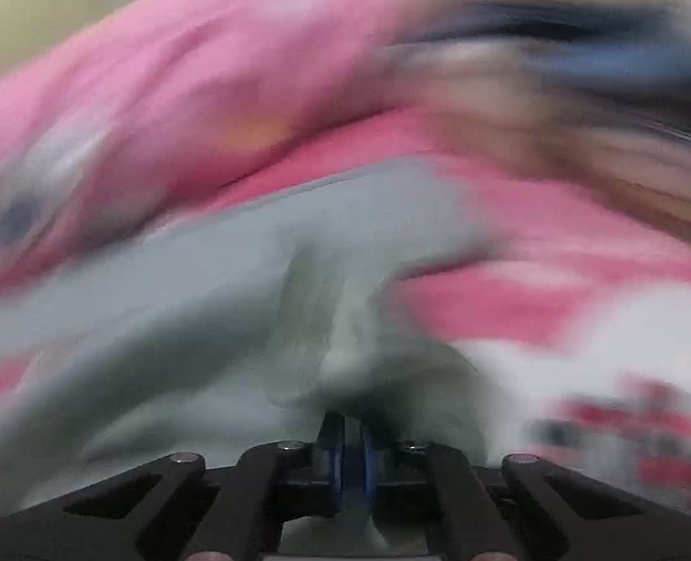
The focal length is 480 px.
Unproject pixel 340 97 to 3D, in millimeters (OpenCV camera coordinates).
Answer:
(-8, -278, 700)

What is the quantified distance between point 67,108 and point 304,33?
0.349 metres

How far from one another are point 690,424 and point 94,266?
55.0cm

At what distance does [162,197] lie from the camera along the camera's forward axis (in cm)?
55.3

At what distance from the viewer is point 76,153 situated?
0.491m

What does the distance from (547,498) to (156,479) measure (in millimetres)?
67

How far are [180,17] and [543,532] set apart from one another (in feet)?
2.448

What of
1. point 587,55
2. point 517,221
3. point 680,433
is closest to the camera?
point 680,433

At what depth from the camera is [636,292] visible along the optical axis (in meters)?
0.185

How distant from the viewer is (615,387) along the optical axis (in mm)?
146

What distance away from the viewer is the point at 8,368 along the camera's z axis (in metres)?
0.333

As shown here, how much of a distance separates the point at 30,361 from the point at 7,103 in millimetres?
397

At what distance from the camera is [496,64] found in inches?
13.20

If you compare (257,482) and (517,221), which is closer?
(257,482)

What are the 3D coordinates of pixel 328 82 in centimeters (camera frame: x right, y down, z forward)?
(-2.5, -29.2, 67.6)

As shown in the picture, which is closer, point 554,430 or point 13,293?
point 554,430

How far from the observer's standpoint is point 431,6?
0.393 metres

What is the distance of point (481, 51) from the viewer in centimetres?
34.0

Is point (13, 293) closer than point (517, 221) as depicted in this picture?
No

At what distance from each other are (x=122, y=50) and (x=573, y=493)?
2.267 feet

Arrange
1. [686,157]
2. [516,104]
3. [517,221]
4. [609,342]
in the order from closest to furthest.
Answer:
[609,342], [686,157], [517,221], [516,104]

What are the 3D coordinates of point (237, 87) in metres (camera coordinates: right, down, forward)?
(-0.138, -0.250, 0.583)

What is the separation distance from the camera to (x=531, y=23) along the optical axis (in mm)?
301
